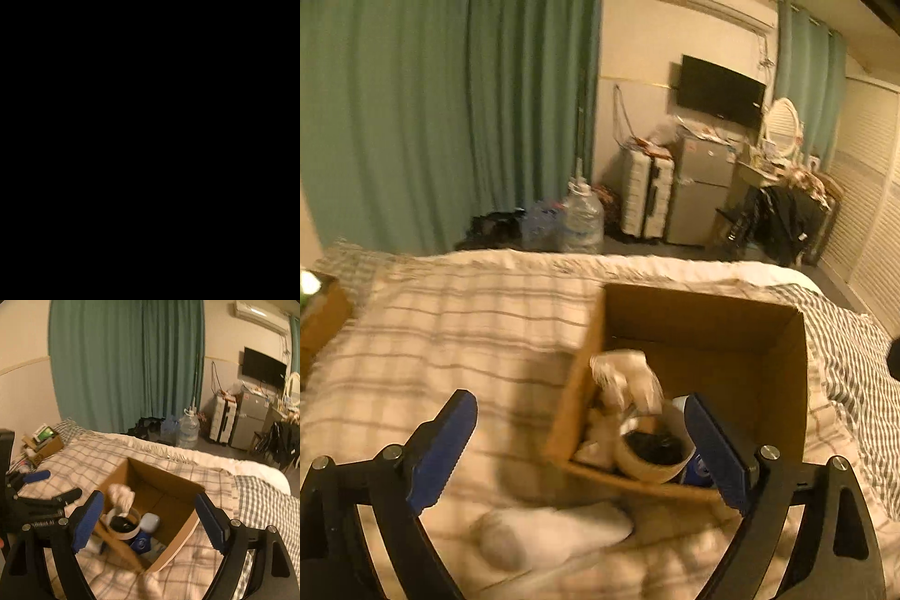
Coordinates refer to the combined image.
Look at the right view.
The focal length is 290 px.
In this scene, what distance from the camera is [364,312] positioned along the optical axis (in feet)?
1.232

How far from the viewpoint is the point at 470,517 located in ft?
0.619

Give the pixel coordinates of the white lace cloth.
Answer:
[628,375]

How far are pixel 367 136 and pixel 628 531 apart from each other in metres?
1.321

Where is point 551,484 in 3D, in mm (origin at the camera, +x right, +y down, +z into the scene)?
(-48, 191, 249)

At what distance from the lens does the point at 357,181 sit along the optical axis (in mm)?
686

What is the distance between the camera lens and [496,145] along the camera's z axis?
1.854m

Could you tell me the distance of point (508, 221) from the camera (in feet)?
6.737

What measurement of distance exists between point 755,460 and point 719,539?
0.820ft

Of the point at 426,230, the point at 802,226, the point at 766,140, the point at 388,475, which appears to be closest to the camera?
the point at 388,475

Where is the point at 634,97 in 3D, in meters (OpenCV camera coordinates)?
(0.278, -1.479, 1.691)

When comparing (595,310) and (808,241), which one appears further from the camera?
(808,241)

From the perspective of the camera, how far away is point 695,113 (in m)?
1.742

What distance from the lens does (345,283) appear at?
0.420 metres

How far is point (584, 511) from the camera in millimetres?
218

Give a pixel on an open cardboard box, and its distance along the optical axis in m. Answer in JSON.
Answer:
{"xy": [794, 370], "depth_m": 0.228}

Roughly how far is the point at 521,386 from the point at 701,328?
0.732 feet

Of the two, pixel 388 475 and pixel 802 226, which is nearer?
pixel 388 475

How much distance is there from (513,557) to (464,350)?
0.844 feet

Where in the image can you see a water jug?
[584, 222]
